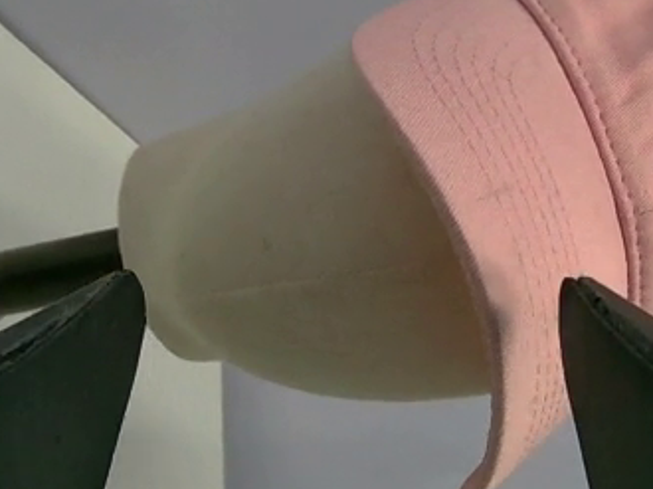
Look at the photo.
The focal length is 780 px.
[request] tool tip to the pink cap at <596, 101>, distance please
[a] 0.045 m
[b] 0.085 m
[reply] b
